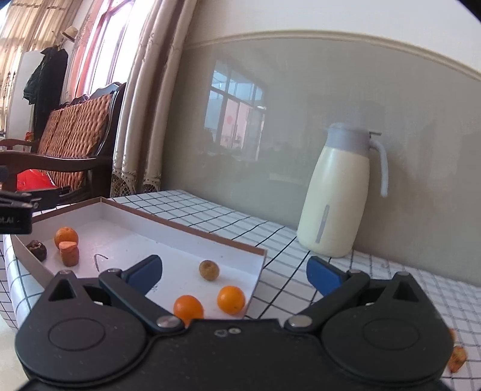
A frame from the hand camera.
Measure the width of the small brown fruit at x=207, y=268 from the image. 2.8 cm
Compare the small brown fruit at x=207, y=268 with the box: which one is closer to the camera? the small brown fruit
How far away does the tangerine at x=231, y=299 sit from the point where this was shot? 22.4 cm
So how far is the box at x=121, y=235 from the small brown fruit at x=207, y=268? 17.8 cm
